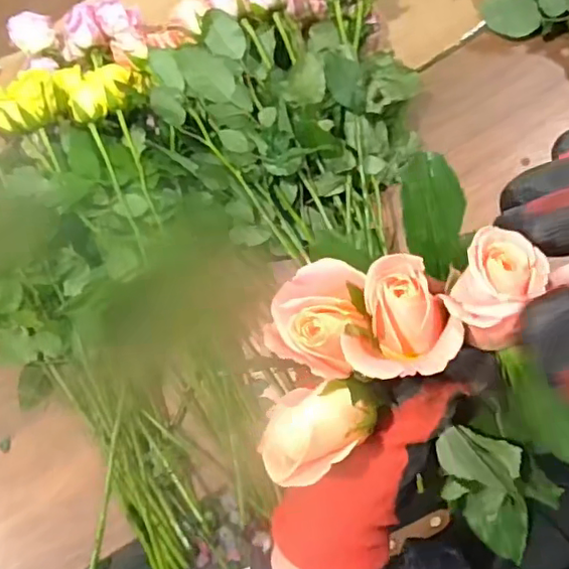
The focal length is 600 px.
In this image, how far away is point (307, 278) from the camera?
0.722ft

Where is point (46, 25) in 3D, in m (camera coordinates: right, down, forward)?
(-0.272, -0.298, 0.747)

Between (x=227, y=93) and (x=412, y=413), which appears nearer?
(x=412, y=413)

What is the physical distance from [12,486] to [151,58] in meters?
0.485

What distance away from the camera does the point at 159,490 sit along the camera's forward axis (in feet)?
2.017

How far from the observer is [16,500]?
0.674 m

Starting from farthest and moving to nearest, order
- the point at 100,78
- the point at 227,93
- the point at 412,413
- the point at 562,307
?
the point at 100,78 > the point at 227,93 > the point at 412,413 > the point at 562,307

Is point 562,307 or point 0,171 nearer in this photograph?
point 562,307

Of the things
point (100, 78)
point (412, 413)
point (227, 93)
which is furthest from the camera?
point (100, 78)

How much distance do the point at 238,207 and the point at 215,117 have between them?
0.116m

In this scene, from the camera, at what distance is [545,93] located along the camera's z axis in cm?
65.0

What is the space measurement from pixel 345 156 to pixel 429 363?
1.485 ft

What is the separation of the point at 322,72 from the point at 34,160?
306 millimetres

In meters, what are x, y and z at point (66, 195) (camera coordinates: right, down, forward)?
(-0.207, -0.083, 0.609)

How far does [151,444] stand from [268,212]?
0.881ft

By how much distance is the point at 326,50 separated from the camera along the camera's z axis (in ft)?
2.056

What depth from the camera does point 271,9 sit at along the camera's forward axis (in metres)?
0.629

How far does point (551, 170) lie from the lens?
0.199 metres

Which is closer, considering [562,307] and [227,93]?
[562,307]

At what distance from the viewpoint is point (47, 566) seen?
63.2 cm

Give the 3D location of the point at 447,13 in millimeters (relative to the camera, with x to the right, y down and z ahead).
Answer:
(188, -305, 688)

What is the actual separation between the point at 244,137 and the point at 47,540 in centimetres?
46.6

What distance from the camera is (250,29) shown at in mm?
640
